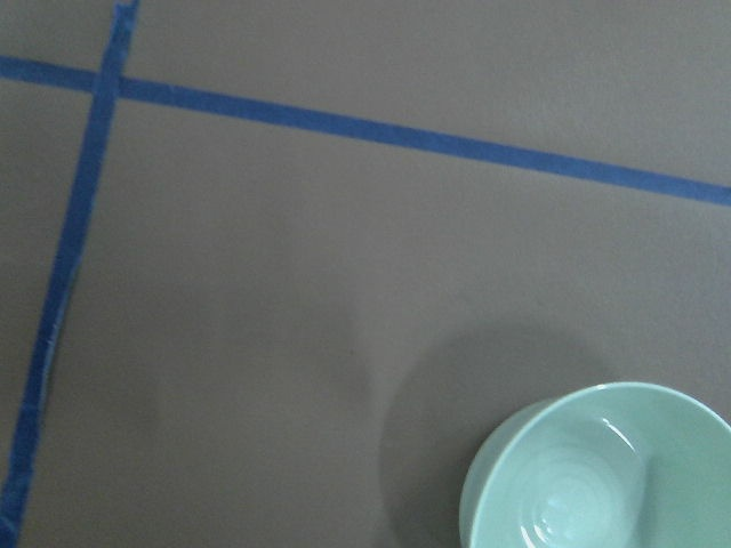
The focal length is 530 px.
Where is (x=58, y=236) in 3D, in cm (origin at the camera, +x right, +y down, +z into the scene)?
(-12.4, -1.6, 21.5)

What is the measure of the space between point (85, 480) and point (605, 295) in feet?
0.771

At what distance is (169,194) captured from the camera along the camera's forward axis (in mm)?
221

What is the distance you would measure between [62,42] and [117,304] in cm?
11.3

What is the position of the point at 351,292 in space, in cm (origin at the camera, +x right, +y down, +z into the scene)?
(-0.6, 0.7, 22.8)

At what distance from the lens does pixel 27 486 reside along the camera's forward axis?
20.4 cm

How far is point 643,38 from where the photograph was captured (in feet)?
0.861

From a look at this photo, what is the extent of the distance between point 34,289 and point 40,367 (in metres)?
0.031

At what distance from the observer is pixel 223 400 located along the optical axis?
21.7cm

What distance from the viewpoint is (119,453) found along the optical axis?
0.210 metres

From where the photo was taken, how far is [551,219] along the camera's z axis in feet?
0.803

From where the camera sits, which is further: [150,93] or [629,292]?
[629,292]

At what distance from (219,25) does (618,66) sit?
0.620ft

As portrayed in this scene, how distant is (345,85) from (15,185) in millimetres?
143

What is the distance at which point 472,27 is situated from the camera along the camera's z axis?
249 millimetres

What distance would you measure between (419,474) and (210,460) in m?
0.087

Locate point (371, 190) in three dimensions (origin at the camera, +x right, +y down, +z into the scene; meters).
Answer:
(0.003, -0.038, 0.233)

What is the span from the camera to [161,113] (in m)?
0.224

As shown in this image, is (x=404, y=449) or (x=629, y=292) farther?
(x=629, y=292)

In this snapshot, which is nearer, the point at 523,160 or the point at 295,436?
the point at 295,436

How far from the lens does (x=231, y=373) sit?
0.218 meters
